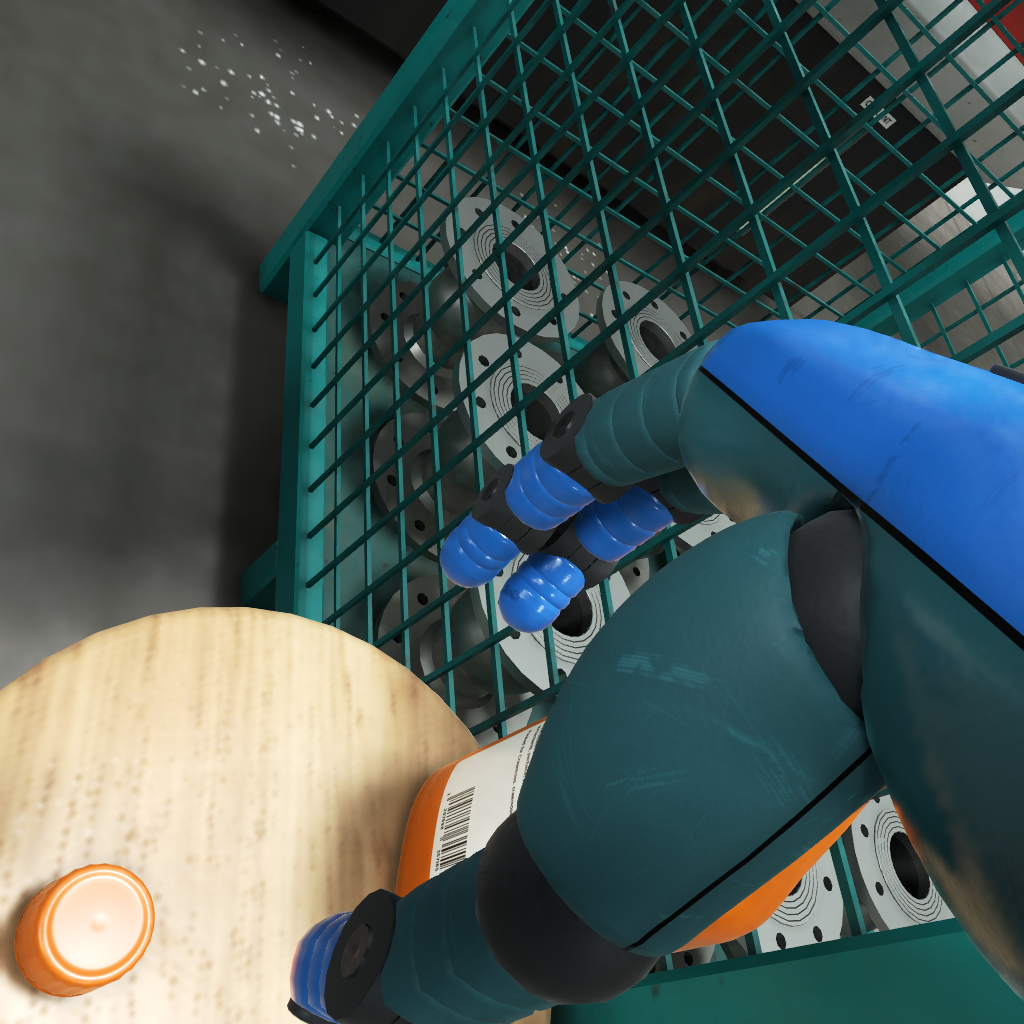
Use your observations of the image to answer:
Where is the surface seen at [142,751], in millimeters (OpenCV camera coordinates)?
(-148, 96, 366)

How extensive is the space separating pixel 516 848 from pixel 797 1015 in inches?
12.52

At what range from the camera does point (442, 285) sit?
102.8 centimetres

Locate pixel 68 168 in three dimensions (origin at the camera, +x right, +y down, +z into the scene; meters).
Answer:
(-0.515, -0.399, 1.061)

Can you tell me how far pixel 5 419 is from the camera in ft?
2.860

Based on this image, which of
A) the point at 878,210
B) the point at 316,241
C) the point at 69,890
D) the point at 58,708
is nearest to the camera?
the point at 69,890

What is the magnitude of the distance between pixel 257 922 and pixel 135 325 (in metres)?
0.816

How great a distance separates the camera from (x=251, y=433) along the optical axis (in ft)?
3.449

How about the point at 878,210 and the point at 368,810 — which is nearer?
the point at 368,810

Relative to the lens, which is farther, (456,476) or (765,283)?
(456,476)

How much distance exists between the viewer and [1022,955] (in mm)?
62

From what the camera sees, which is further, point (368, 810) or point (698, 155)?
point (698, 155)

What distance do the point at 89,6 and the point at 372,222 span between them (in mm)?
614

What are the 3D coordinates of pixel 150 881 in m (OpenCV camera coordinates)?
(-0.137, 0.140, 0.346)

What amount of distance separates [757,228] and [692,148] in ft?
4.537

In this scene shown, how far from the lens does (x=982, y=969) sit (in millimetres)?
307

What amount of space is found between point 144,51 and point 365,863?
1.220 m

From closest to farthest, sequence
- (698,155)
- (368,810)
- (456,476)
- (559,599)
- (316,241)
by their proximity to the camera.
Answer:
(559,599) < (368,810) < (456,476) < (316,241) < (698,155)

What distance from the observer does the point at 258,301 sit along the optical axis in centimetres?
115.6

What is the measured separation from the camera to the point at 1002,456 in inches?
2.84

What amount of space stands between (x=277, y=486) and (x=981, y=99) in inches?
52.25

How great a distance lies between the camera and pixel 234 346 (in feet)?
3.595

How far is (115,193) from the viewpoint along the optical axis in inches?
42.87
